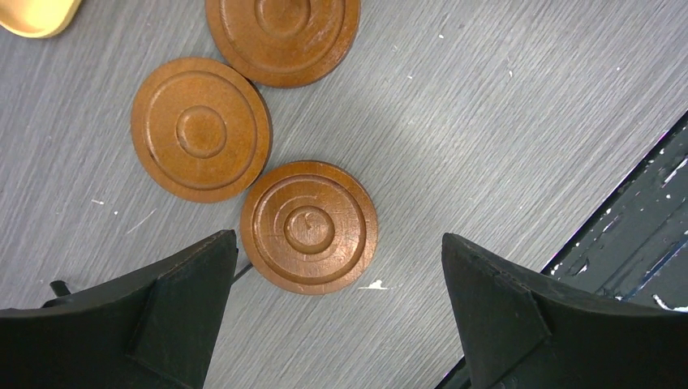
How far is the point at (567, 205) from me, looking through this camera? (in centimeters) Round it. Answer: 27
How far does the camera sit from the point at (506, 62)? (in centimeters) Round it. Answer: 25
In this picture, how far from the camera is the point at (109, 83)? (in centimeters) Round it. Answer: 27
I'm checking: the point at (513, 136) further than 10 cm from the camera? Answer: Yes.
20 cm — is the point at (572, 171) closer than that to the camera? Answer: No.
